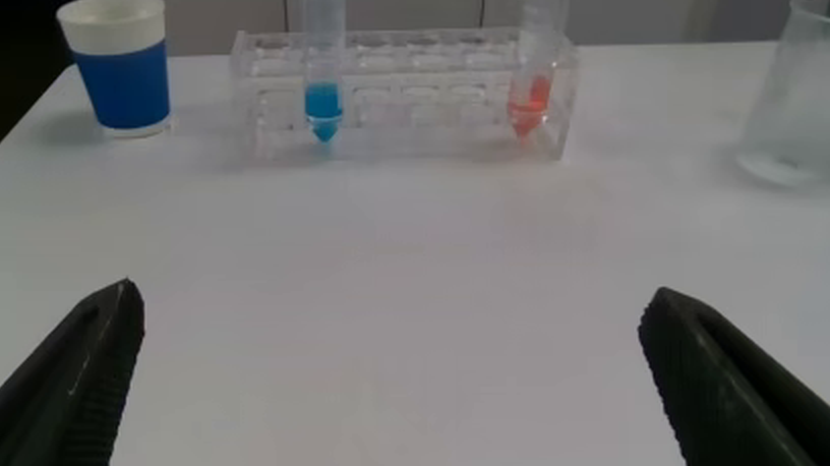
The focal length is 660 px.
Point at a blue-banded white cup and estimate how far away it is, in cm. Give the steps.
Pixel: (112, 23)
Endpoints: (79, 68), (166, 63)
Size in the image = sqrt((166 - 79)^2 + (68 - 63)^2) = 87 px
Real size: about 6.4 cm
Distance from the camera = focal length * real size / size in the image = 660 * 6.4 / 87 = 48.6 cm
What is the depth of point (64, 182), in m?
0.472
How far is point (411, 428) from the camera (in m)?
0.292
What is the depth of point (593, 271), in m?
0.377
